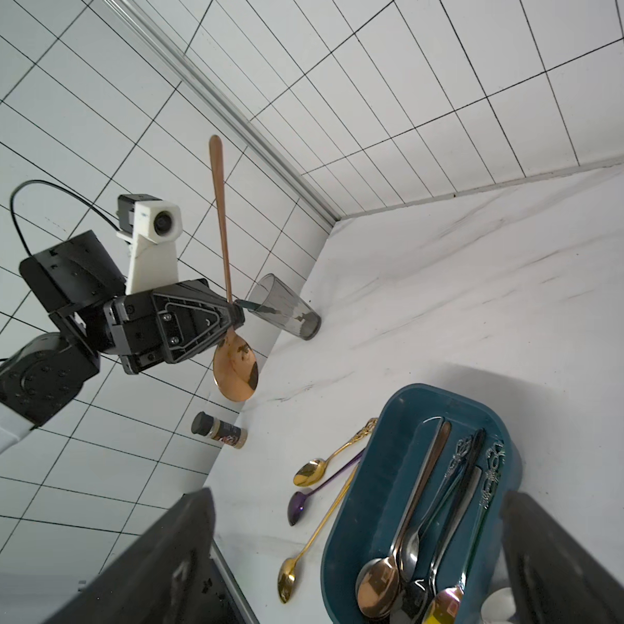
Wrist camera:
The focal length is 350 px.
Moving straight along its axis, the tool tip reaches the level of the spoon seen at [235, 365] after 19cm.
In the left-right direction, the spoon seen at [235, 365] is displaced from the claw by 10cm left.
